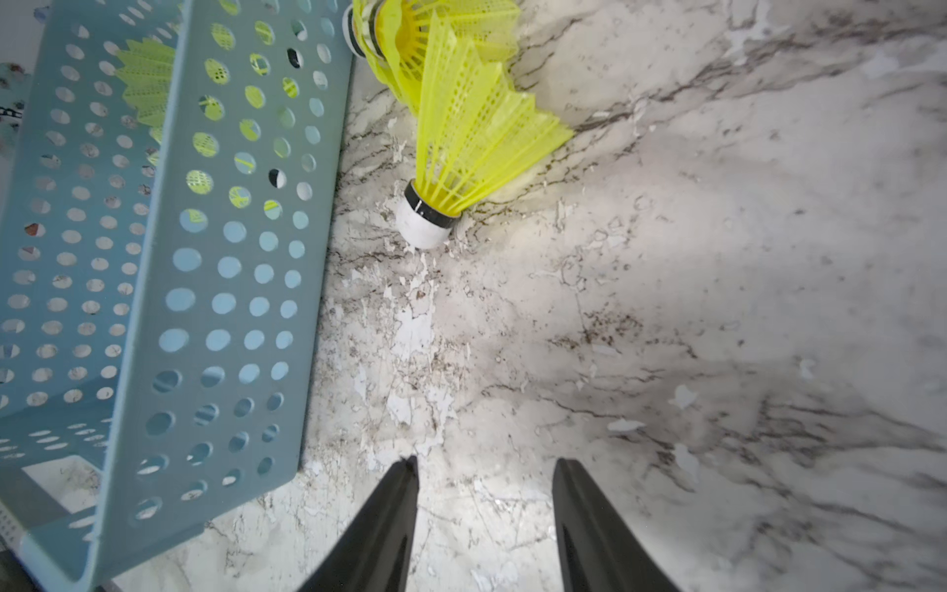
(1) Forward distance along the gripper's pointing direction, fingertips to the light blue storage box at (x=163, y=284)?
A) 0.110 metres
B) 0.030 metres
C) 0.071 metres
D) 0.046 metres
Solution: D)
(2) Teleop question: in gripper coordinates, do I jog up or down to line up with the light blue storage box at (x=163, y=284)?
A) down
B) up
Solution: B)
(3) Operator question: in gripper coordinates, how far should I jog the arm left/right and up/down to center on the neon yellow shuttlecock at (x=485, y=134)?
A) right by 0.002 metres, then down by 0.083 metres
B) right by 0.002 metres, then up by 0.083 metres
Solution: B)
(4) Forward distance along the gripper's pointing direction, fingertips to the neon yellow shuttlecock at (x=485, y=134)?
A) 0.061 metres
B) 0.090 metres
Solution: A)
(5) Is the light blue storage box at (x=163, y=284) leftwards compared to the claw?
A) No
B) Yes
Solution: B)
